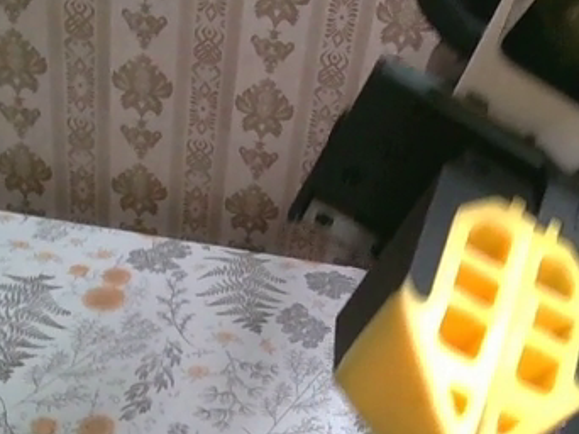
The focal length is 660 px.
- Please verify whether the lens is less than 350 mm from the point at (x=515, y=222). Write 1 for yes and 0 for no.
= 1
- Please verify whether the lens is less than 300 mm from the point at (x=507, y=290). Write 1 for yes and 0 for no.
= 1
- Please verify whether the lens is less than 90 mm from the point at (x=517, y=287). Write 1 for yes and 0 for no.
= 0
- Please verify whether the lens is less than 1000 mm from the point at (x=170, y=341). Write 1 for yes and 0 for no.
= 1
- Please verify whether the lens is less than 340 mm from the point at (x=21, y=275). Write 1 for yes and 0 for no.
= 0
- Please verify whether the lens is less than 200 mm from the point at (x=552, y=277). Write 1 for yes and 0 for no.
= 1
